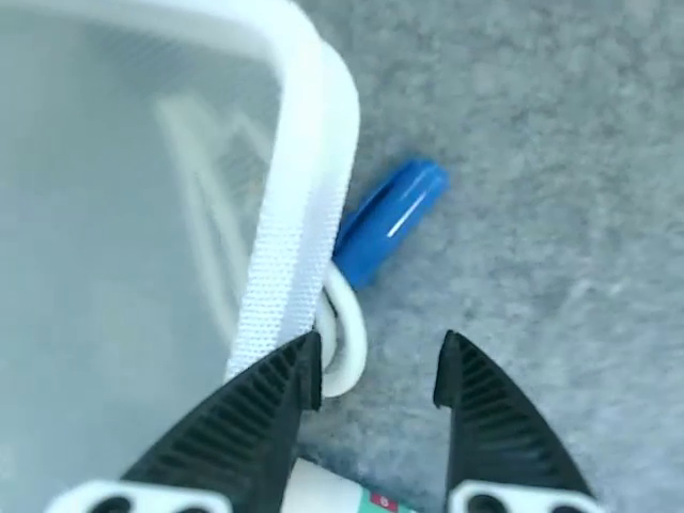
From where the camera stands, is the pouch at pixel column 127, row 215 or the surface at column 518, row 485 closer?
the surface at column 518, row 485
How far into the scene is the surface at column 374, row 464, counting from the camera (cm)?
15.2 cm
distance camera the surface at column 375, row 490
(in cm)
15.3 cm
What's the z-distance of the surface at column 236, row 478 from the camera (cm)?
8.1 cm
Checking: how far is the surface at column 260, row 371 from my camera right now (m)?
0.108 m
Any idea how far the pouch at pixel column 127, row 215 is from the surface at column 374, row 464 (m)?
0.110 m
